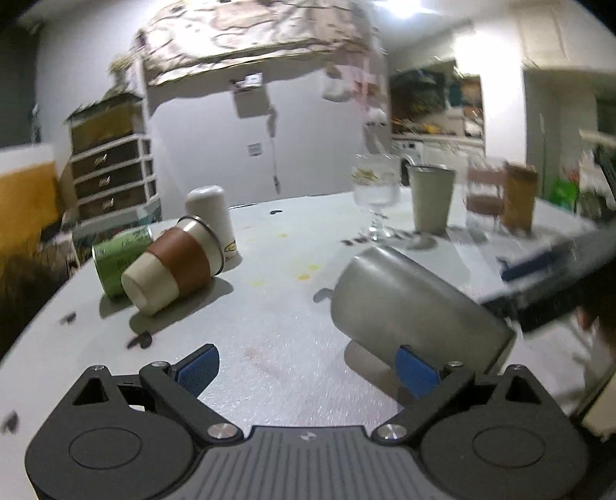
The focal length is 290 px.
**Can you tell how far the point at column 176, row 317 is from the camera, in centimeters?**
27.3 centimeters

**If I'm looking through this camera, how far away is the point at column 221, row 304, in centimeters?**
28.9 centimeters

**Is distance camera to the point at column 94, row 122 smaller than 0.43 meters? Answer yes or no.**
No

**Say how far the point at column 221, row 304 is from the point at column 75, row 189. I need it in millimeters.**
1073 millimeters

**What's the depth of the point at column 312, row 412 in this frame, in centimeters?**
16.5 centimeters

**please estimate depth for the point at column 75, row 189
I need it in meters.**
0.831 meters

